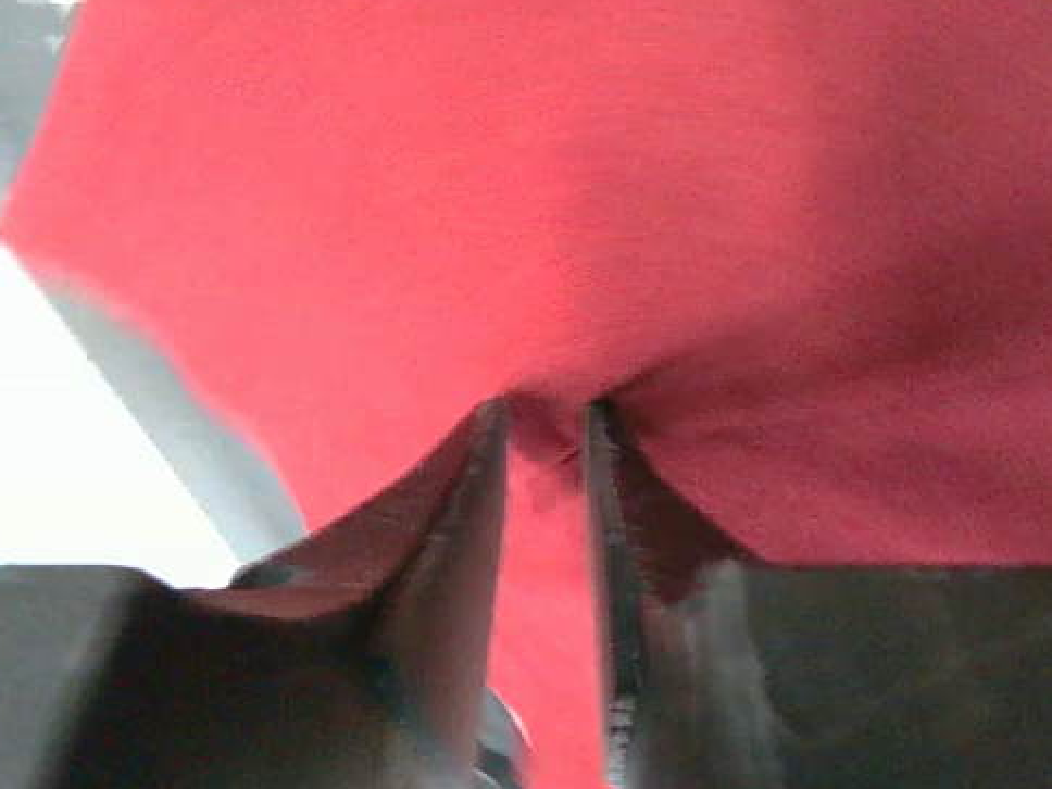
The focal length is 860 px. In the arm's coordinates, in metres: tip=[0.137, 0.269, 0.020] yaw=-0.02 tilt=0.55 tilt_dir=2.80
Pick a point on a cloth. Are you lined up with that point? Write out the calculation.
Cloth: at (809, 131)
Spot straight below the gripper: (582, 375)
Offset right in the image ≈ 0.031 m
Offset up in the image ≈ 0.055 m
Image right, in the arm's axes = (cos(yaw), sin(yaw)) = (cos(-0.02), sin(-0.02)) = (1.000, -0.020)
Image up, in the arm's axes = (-sin(yaw), cos(yaw)) = (0.020, 1.000)
Move = offset right × image right + offset up × image up = 0.031 × (1.000, -0.020) + 0.055 × (0.020, 1.000) = (0.032, 0.054) m
New position = tip + move = (0.137, 0.269) + (0.032, 0.054) = (0.169, 0.323) m
Distance to move = √(0.032² + 0.054²) = 0.063 m
Lined up (within 0.02 m)? 0.063 ≥ 0.02, so no
